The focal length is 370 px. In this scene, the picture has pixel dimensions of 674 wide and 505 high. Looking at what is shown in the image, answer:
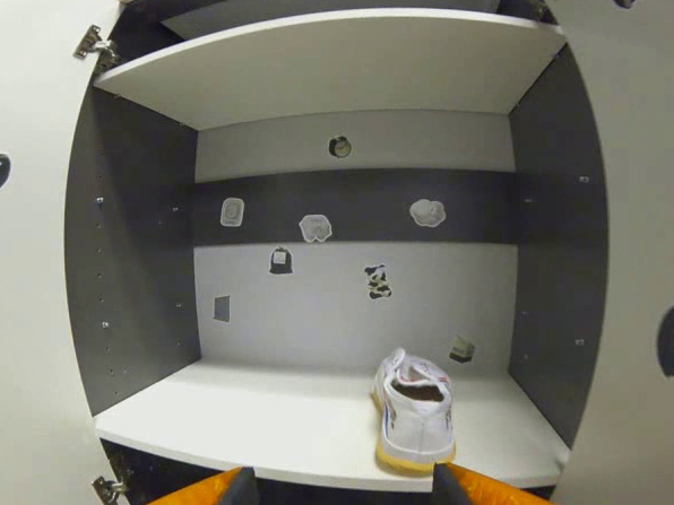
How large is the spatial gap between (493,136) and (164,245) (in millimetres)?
510

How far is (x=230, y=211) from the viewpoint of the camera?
54.8 centimetres

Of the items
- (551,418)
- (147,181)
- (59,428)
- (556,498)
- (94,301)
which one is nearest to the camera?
(556,498)

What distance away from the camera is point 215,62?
0.341 meters

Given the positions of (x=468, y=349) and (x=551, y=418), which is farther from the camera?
(x=468, y=349)

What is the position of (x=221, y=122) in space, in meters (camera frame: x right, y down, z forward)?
(-0.188, -0.251, 0.540)

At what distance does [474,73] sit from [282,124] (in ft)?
0.995

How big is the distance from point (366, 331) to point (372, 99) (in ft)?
1.256

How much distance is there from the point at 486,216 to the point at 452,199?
55 mm

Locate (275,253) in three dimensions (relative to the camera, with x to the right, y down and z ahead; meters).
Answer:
(-0.092, 0.000, 0.534)

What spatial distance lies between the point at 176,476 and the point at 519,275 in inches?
23.84

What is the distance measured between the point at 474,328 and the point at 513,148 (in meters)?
0.305

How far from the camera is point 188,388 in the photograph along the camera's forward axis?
1.355 ft

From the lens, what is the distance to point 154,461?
0.361 meters

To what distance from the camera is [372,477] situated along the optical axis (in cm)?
22.1

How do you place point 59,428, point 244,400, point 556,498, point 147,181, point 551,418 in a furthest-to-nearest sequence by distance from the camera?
1. point 147,181
2. point 244,400
3. point 551,418
4. point 59,428
5. point 556,498

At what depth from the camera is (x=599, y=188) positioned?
23.0cm

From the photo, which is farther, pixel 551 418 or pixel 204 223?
pixel 204 223

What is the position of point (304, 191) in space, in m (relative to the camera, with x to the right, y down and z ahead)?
(-0.047, -0.104, 0.528)

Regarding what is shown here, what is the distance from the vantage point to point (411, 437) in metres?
0.226

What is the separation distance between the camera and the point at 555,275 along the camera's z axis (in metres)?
0.329

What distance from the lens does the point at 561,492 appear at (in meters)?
0.181

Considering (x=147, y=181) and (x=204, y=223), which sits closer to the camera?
(x=147, y=181)
